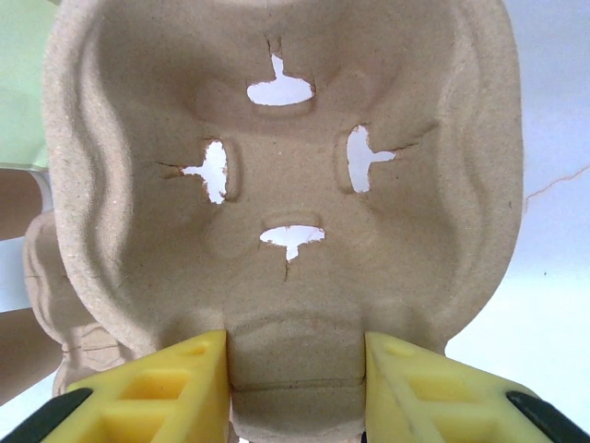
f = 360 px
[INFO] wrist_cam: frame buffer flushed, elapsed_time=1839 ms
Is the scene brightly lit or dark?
Brightly lit
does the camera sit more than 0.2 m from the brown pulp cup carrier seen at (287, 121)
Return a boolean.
False
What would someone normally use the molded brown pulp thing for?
It is normally used to carry drinks cups without spilling them.
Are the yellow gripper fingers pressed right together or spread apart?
Spread apart
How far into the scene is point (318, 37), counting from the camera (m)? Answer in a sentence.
Measured from the camera, point (318, 37) is 0.101 m away.
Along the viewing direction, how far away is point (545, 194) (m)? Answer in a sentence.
The distance from the camera to point (545, 194) is 0.229 m.
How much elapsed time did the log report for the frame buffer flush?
The log reported an elapsed time of 1839 ms.
